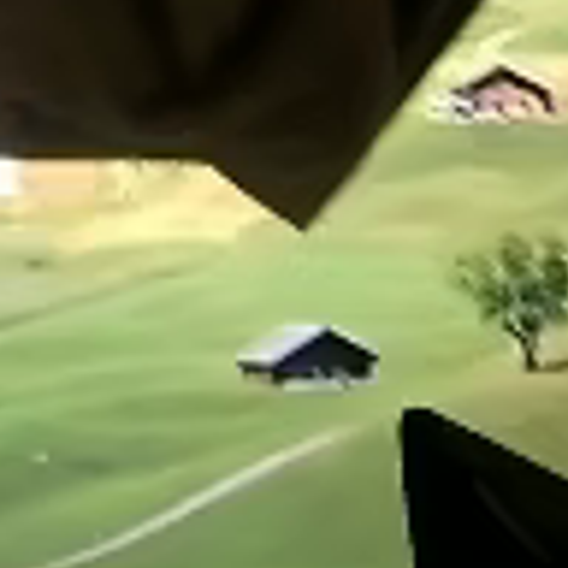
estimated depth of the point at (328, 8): 0.36 m
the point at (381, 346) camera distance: 0.38 m
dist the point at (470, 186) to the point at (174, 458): 0.11 m
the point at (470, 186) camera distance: 0.38 m
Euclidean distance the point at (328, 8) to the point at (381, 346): 0.09 m
